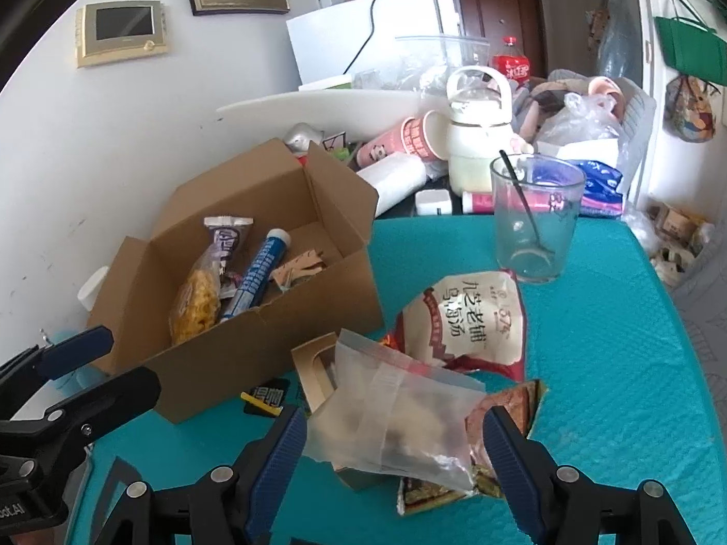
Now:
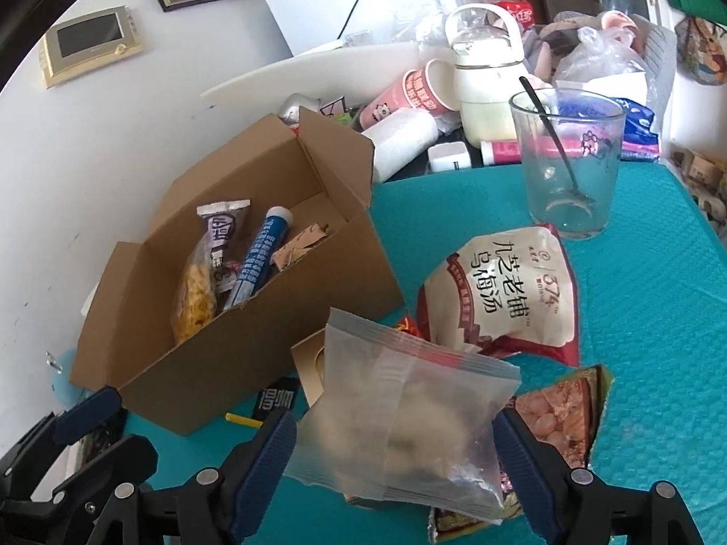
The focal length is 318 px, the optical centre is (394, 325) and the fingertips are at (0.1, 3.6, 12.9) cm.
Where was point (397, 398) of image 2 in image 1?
[392, 401]
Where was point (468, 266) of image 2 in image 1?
[440, 299]
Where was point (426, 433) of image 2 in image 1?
[412, 427]
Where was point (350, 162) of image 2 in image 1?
[354, 203]
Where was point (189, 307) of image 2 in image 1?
[194, 307]
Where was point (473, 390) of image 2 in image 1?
[450, 397]
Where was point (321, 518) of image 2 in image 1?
[304, 496]
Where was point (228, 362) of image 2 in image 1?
[233, 358]
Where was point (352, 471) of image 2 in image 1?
[350, 456]
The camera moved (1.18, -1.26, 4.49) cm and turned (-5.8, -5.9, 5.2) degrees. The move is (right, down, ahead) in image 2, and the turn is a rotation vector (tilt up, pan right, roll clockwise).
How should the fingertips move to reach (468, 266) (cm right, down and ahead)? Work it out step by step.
Match in image 1: (440, 299)
Lens distortion: small
With the camera's turn undone = (440, 299) rotated by (5.8, 5.9, -5.2) degrees = (471, 260)
Disparity in y = 260 - 266 = -6 px, too small to triangulate
Depth: about 18.0 cm
Right of the camera: about 4.3 cm
Down from the camera: about -3.5 cm
From the fingertips = (right, down, depth) - fingertips = (4.3, -3.5, 18.0) - (0.1, 3.6, 12.9) = (4.2, -7.1, 5.1) cm
Between the fingers? no
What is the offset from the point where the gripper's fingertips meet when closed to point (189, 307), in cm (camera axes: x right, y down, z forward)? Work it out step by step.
Match in image 1: (194, 307)
Lens distortion: large, but it has little effect on this depth
With the camera's turn undone = (194, 307) rotated by (5.8, 5.9, -5.2) degrees = (234, 292)
Disparity in x = 234 - 189 = 45 px
Pixels from centre = 234 - 394 = -160 px
Depth = (focal length * move right - pixels from centre * move ahead) / disparity = (318 * 1.18 - (-160) * 4.49) / 45 = (375.24 - (-718.4)) / 45 = 1093.64 / 45 = 24.3 cm
Right of the camera: about -18.5 cm
Down from the camera: about -1.7 cm
From the fingertips = (right, down, depth) - fingertips = (-18.5, -1.7, 24.3) - (0.1, 3.6, 12.9) = (-18.6, -5.3, 11.4) cm
Between the fingers? no
